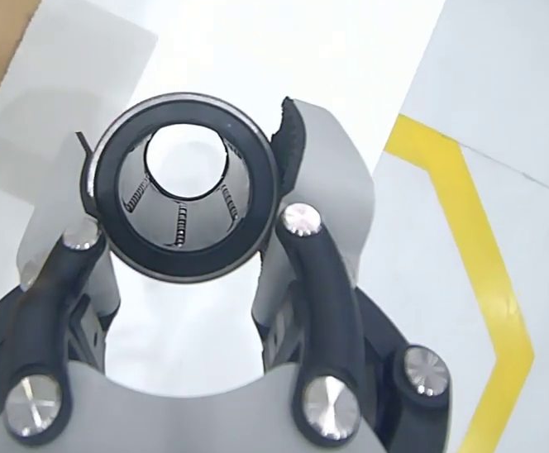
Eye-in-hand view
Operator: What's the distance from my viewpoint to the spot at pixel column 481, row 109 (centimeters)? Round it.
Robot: 100 cm from the camera.
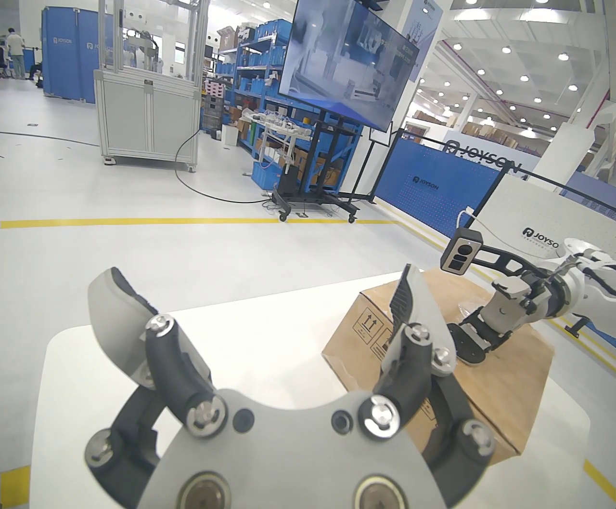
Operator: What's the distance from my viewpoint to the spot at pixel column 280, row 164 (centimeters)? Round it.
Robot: 285 cm from the camera.
